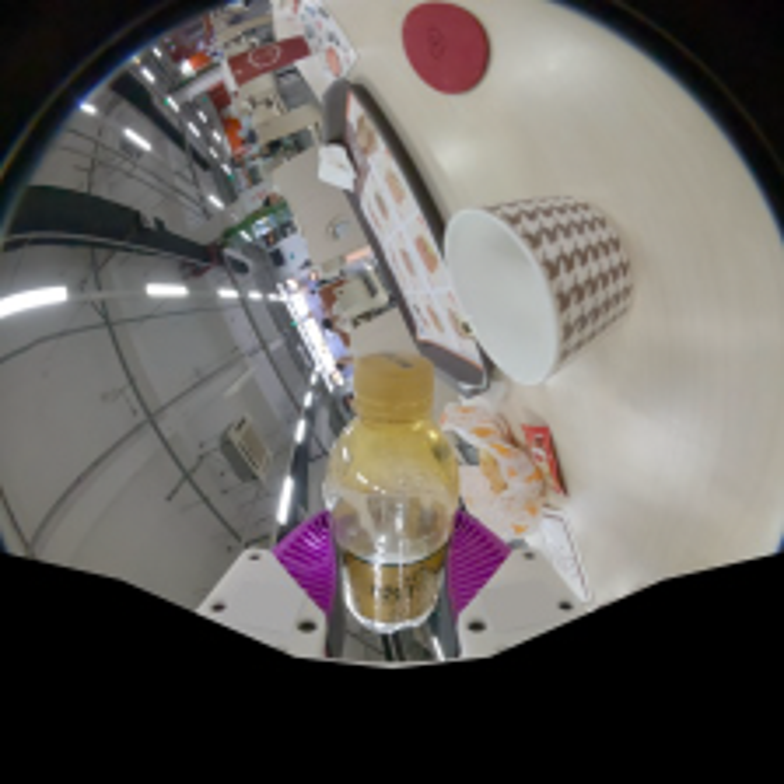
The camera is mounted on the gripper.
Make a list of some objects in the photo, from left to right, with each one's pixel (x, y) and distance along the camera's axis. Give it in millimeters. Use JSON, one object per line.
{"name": "white napkin", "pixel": [337, 169], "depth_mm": 384}
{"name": "patterned paper cup", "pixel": [509, 309], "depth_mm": 126}
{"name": "crumpled food wrapper", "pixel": [512, 467], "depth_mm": 295}
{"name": "red sauce packet", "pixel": [540, 446], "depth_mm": 256}

